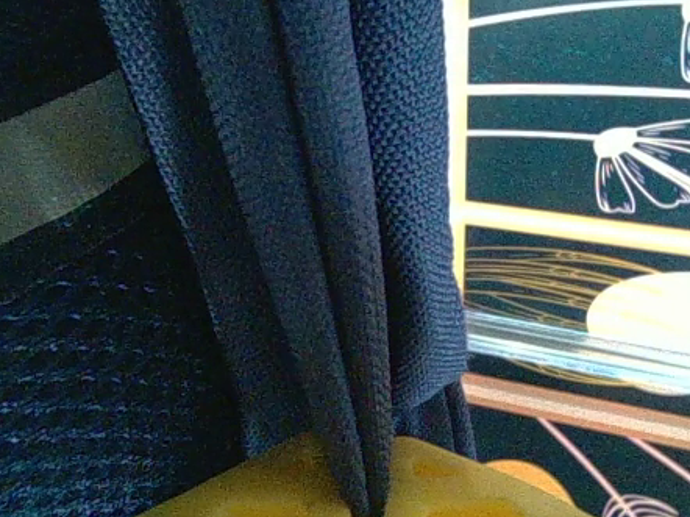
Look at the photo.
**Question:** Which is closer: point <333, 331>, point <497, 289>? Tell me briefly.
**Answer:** The nearer one is point <333, 331>.

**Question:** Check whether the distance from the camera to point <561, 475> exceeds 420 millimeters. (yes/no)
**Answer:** yes

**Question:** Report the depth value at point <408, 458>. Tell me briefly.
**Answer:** The camera is 82 millimeters from point <408, 458>.

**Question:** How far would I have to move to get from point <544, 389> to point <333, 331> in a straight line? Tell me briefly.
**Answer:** Roughly 850 millimeters.

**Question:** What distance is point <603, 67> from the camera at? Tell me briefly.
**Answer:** Somewhere near 501 millimeters.

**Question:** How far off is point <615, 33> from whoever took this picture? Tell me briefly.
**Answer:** Roughly 473 millimeters.

